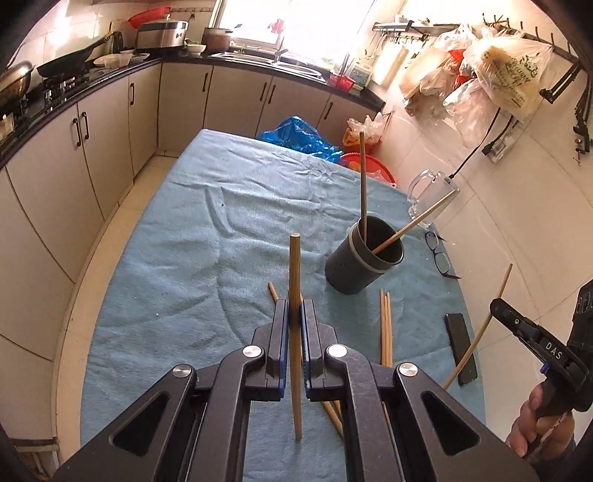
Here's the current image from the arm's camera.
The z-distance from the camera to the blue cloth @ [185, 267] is 0.277 m.
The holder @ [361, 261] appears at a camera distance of 0.281 m.
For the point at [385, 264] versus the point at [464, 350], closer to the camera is the point at [385, 264].
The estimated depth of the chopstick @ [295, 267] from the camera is 0.115 m.
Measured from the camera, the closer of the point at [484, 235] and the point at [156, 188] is the point at [484, 235].
